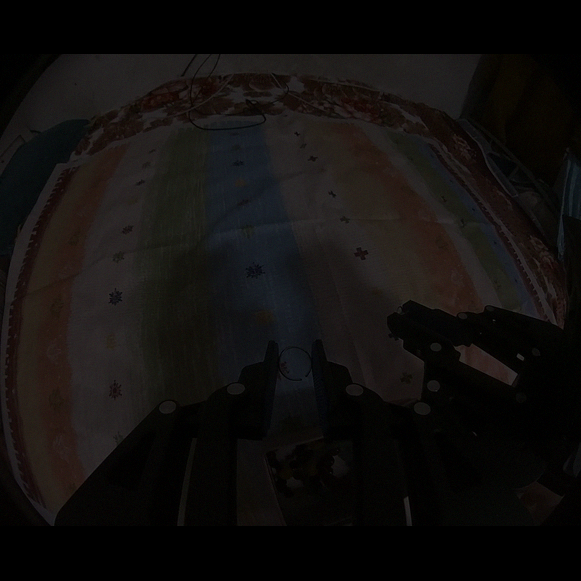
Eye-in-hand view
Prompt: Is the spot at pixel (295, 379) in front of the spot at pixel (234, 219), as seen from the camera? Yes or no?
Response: yes

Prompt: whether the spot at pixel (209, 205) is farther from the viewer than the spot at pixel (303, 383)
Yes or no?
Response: yes

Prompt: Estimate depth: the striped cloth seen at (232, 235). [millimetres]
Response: about 278mm

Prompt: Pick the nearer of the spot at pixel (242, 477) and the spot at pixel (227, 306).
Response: the spot at pixel (242, 477)

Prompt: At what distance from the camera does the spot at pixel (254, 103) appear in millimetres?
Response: about 472mm

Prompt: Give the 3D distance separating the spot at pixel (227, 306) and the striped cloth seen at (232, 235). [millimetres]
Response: about 99mm

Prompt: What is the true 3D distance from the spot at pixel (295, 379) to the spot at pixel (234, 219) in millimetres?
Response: about 218mm

